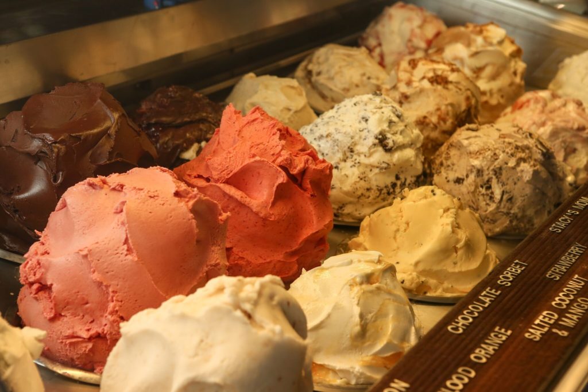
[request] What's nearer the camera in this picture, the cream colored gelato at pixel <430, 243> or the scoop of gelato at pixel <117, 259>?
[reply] the scoop of gelato
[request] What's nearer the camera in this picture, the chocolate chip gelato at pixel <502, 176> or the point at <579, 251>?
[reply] the point at <579, 251>
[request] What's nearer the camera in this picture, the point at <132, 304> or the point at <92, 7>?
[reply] the point at <132, 304>
